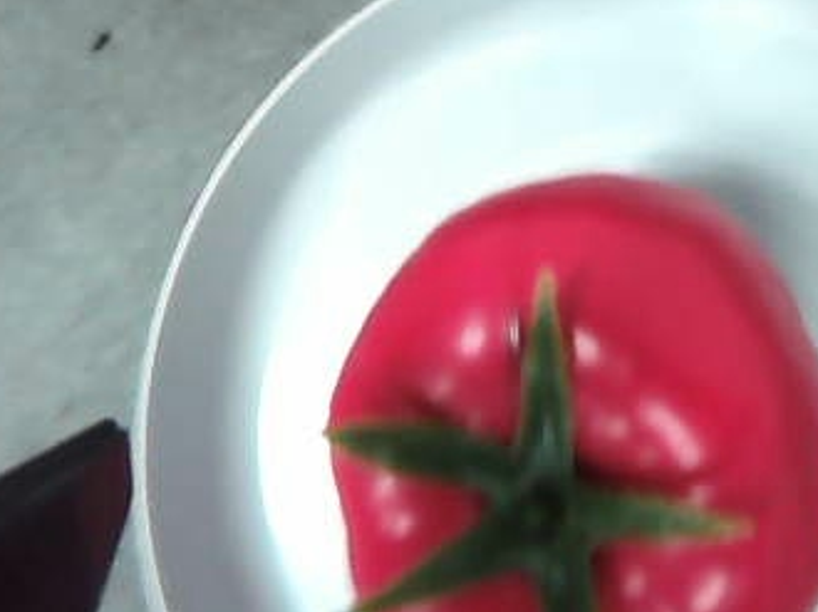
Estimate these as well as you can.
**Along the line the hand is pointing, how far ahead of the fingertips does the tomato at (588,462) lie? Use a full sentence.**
Only counting the approach direction, the tomato at (588,462) is forward of the fingertip plane by 0.017 metres.

